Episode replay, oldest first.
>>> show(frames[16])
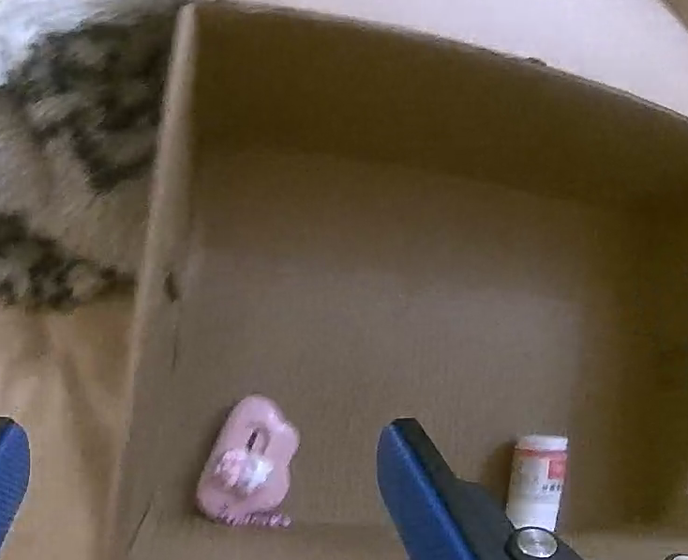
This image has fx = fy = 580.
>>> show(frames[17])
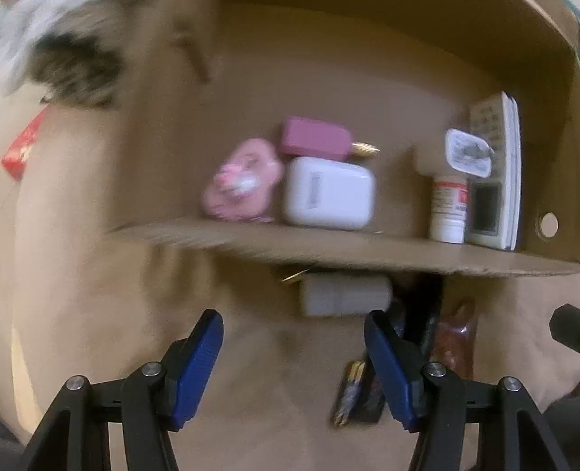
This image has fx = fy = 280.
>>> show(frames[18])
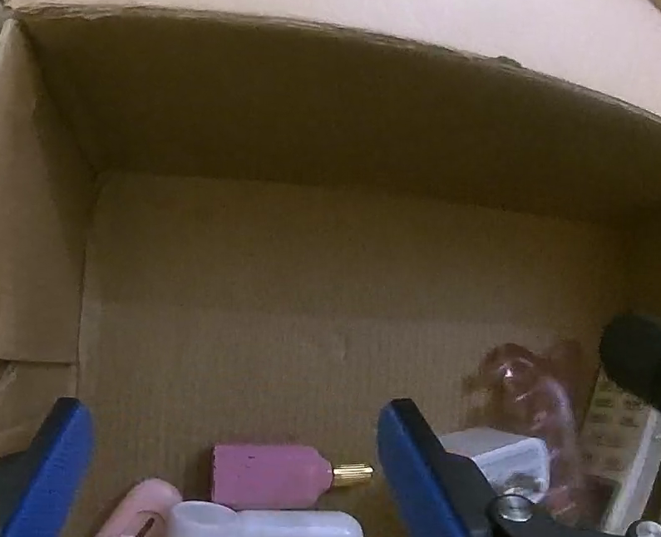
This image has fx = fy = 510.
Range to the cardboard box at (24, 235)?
116 mm
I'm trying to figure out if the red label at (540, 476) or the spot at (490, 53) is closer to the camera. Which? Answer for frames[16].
the spot at (490, 53)
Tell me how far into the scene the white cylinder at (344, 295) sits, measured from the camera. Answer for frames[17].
149 mm
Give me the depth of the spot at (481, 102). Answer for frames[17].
170 mm
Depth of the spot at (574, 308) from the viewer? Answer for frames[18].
233 mm
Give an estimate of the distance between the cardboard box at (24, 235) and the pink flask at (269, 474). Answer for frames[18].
117 mm
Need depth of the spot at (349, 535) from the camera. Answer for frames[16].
228 mm
